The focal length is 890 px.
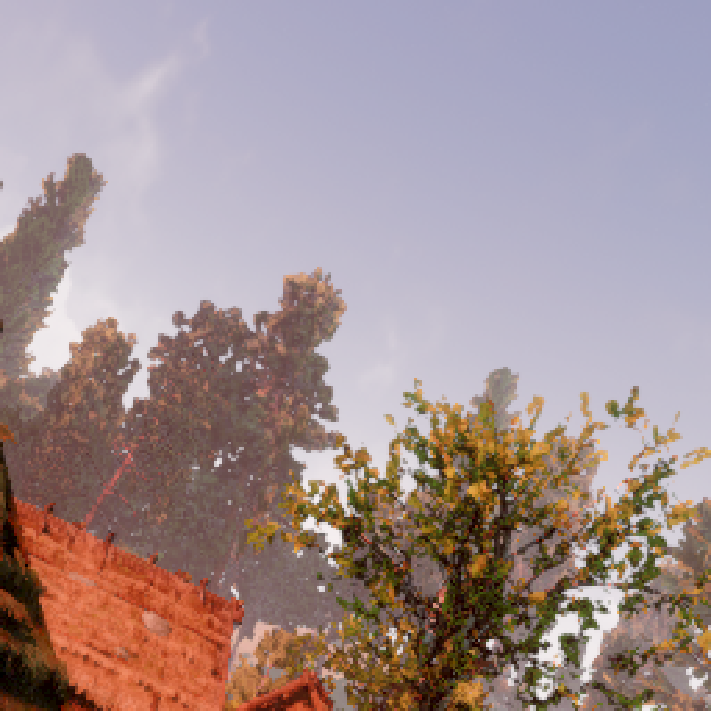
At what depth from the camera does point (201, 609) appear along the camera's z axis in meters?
28.9

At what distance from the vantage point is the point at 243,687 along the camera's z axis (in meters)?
61.6

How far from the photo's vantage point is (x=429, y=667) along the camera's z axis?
26470 millimetres

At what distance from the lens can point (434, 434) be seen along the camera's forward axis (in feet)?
89.4

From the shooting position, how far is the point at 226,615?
29624 millimetres

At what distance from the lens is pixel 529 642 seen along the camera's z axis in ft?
93.7

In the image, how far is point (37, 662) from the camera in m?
7.89

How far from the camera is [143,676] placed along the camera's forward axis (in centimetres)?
2477

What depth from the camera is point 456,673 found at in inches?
970
